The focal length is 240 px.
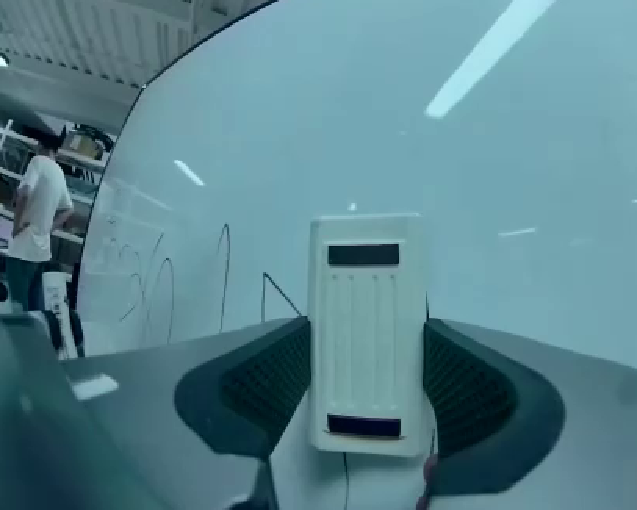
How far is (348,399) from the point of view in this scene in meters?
0.097

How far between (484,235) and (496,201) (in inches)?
0.82

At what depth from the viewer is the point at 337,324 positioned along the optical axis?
4.02 inches

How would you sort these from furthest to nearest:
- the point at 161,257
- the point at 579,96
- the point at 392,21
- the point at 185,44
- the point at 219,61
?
the point at 185,44, the point at 219,61, the point at 161,257, the point at 392,21, the point at 579,96

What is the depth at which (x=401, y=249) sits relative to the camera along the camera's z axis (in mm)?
95

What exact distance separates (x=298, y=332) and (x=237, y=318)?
0.099 meters

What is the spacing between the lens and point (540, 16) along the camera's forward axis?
0.075 m

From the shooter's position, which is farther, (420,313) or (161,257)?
(161,257)

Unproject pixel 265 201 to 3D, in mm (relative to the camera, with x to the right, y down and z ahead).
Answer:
(-42, -40, 181)

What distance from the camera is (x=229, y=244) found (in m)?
0.195

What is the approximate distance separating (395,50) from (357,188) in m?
0.131

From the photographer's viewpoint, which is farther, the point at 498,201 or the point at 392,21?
the point at 392,21

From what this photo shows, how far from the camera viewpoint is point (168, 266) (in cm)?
24.7

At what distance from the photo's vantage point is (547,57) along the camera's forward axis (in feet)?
0.256

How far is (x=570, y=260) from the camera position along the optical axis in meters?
0.078

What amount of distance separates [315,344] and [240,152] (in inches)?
7.35

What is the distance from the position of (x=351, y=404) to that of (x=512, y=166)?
0.145 metres

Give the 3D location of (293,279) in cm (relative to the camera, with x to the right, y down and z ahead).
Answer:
(-1.6, 1.6, 15.7)

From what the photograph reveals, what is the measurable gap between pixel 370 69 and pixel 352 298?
178mm

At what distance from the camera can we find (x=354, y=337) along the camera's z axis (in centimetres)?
9.9

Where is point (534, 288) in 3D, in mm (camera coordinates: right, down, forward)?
(103, 22, 88)

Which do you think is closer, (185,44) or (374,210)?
(374,210)

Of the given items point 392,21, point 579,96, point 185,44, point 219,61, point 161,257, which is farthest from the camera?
point 185,44
